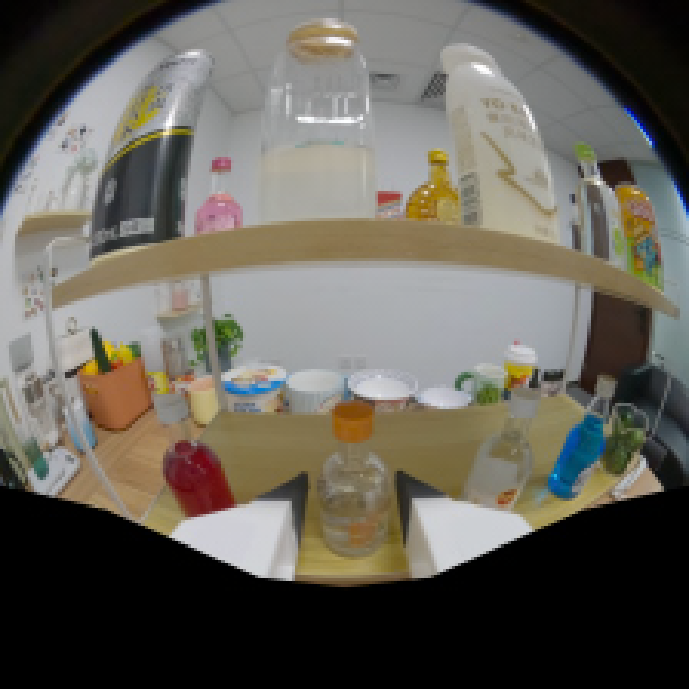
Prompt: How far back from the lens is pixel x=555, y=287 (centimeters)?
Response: I'd estimate 185.6 cm.

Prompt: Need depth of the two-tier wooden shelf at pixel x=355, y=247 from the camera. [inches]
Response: The two-tier wooden shelf at pixel x=355, y=247 sits about 2.5 in away.

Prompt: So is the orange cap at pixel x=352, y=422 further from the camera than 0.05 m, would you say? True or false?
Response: True

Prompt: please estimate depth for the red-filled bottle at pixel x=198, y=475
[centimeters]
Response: I'd estimate 11.7 cm.

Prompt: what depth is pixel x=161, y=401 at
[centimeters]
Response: It's 11.2 cm away.

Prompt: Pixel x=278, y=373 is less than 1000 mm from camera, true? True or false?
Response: True

